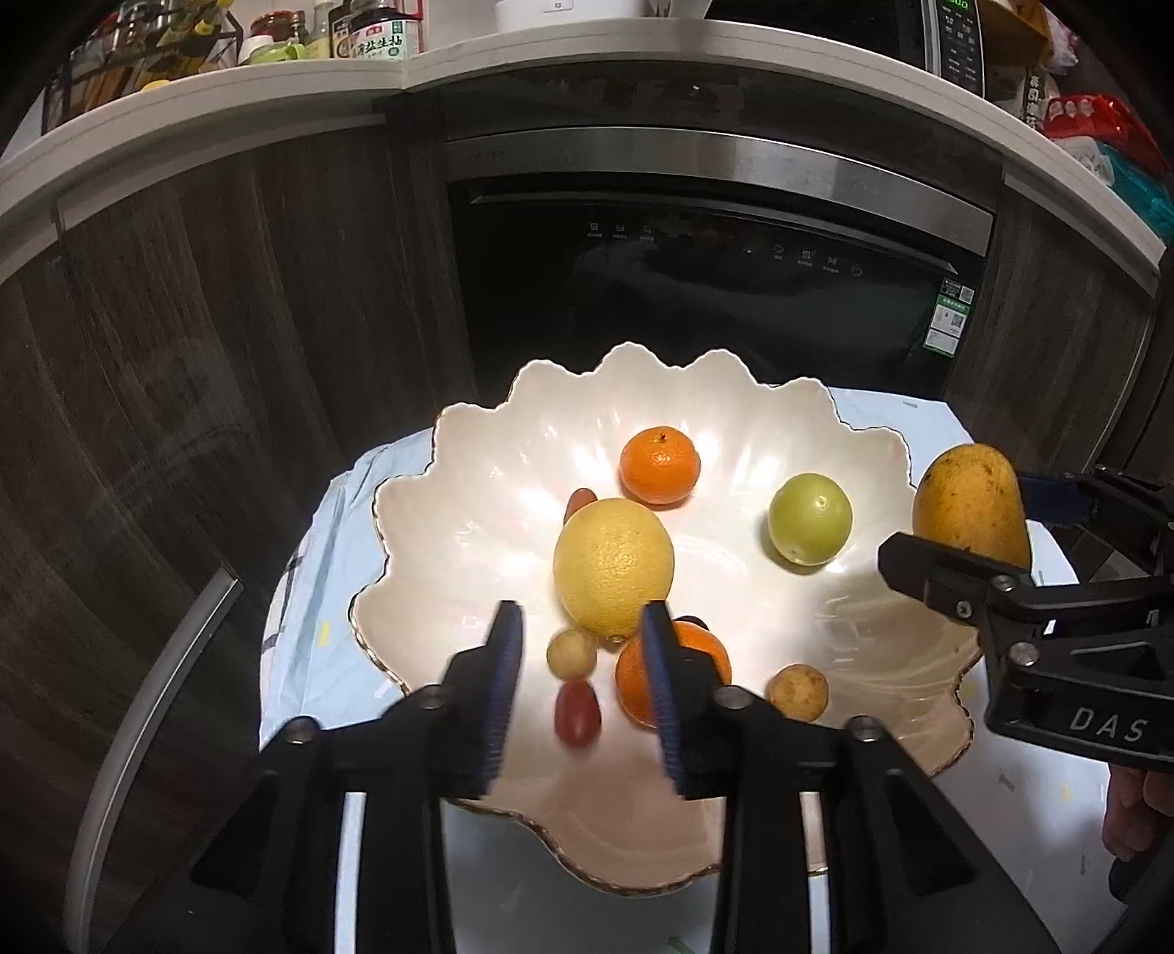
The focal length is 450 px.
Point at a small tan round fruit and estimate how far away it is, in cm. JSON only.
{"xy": [571, 652], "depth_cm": 17.8}
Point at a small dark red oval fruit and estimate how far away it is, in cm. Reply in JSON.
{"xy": [577, 712], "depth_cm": 16.5}
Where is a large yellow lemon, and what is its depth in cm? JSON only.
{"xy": [613, 565], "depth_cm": 17.6}
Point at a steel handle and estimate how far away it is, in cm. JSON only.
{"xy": [734, 169], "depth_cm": 31.7}
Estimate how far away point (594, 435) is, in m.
0.27
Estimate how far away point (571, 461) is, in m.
0.26
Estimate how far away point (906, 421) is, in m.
0.33
